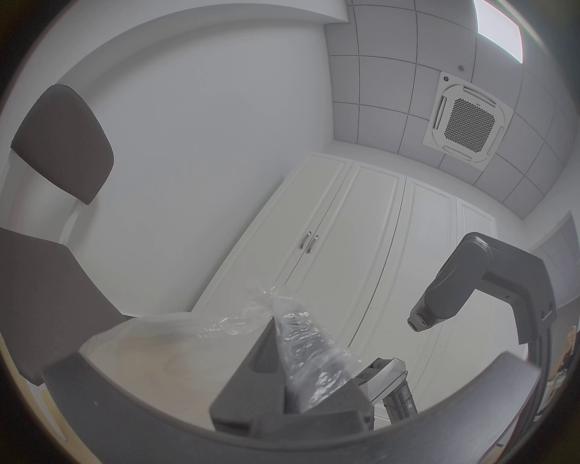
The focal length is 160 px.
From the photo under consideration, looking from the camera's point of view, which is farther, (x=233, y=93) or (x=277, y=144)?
(x=277, y=144)

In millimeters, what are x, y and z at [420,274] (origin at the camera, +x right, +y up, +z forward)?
(639, -203, 609)

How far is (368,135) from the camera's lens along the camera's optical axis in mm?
1799

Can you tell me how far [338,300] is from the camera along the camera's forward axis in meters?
0.657

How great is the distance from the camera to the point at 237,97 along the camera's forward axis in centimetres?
71.4

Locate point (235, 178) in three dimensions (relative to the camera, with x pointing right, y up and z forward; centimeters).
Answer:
(-36.5, 36.6, 98.8)

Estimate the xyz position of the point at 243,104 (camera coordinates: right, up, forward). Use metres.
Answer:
(-0.283, 0.792, 0.775)

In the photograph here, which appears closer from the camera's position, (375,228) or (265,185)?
(375,228)

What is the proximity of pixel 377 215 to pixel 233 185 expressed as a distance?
92.7 cm

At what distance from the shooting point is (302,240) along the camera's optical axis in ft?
2.783

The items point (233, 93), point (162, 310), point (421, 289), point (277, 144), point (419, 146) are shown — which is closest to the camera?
point (421, 289)

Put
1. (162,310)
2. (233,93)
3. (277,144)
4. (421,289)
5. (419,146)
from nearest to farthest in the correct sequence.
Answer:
(421,289) → (233,93) → (162,310) → (277,144) → (419,146)

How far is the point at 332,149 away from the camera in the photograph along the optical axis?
205.7 cm

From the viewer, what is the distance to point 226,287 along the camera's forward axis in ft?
2.632

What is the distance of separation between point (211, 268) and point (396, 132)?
2.509 metres

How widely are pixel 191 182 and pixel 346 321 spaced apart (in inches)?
40.39

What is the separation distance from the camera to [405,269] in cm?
64.2

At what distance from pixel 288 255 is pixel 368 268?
408 mm

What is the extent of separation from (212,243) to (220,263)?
0.732 feet

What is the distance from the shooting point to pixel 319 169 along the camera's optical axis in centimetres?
109.7

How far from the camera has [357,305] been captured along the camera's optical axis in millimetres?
623

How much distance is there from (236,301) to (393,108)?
2410mm

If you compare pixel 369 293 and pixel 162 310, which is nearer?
pixel 369 293
